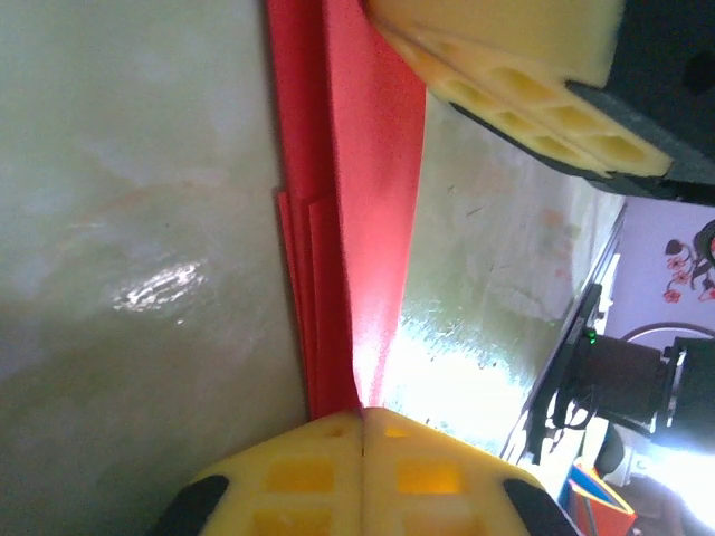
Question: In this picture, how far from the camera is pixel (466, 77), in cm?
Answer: Approximately 8.2 cm.

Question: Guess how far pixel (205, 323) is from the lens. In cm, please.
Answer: Roughly 6.3 cm from the viewpoint.

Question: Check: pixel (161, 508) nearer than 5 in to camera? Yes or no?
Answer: yes

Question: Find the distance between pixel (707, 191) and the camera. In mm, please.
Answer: About 91 mm.

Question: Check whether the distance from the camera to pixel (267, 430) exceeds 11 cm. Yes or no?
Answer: no

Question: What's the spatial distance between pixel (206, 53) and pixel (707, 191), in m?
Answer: roughly 0.100 m

